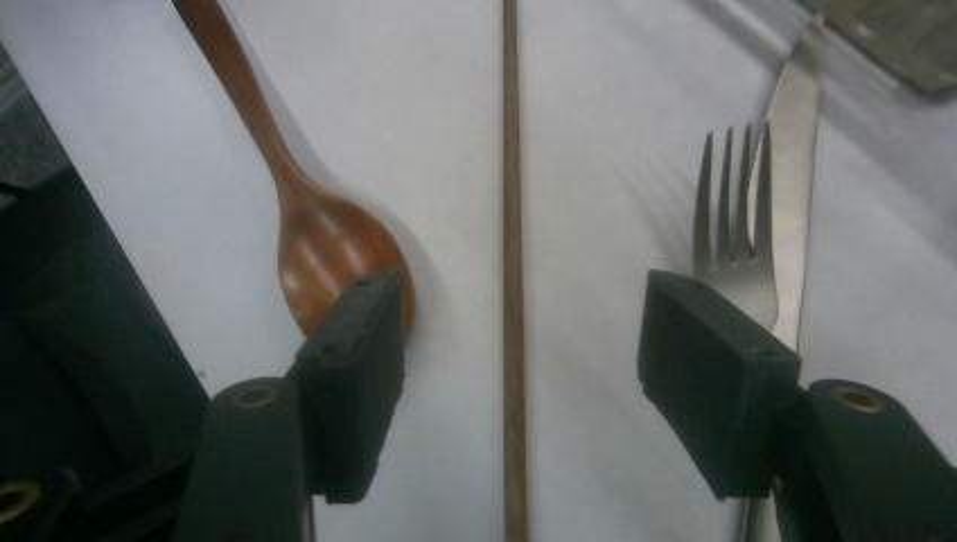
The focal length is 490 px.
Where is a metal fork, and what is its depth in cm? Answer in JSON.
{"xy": [736, 258], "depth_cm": 15.0}
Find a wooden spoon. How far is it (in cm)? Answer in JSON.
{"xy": [337, 242], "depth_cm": 15.7}
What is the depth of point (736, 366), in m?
0.069
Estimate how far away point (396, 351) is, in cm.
9.5
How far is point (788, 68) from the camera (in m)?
0.161
